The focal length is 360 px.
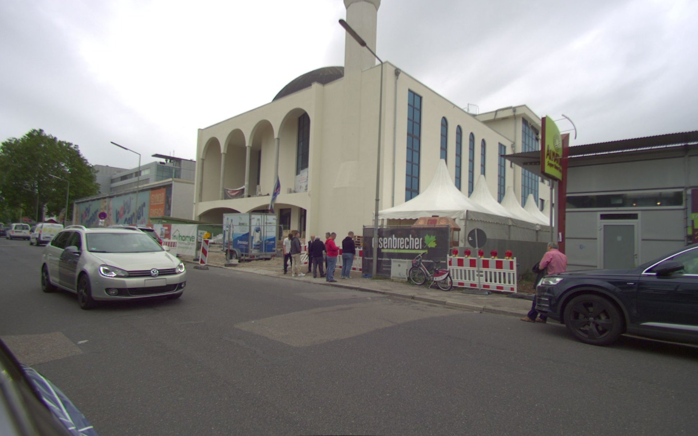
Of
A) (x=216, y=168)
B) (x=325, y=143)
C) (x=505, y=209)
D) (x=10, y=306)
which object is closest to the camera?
(x=10, y=306)

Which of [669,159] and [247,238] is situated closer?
[669,159]

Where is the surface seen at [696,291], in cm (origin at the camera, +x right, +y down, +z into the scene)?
(470, 96, 484)

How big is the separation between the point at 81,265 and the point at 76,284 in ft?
1.23

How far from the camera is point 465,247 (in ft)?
47.3

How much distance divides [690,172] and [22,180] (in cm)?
9643

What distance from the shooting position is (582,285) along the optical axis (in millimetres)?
5723

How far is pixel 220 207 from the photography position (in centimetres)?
3318

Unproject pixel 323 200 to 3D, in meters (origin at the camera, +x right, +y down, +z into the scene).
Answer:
(-1.36, -1.06, 24.54)

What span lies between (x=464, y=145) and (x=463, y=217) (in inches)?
613

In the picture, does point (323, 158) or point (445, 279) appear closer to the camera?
point (445, 279)

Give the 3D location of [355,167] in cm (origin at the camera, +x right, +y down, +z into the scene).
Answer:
(75, -296, 2244)

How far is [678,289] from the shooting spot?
4948mm

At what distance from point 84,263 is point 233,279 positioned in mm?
5456

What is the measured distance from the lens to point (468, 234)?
15414 millimetres

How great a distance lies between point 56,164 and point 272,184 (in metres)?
70.3

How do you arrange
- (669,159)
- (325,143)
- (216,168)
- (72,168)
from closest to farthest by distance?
(669,159) → (325,143) → (216,168) → (72,168)

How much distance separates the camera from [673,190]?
12.0m

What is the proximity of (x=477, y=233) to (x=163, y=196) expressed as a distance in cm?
3833

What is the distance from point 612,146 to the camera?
13.0 metres

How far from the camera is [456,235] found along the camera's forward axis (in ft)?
50.6

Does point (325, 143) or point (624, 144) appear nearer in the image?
point (624, 144)

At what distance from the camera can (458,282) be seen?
11.5 m
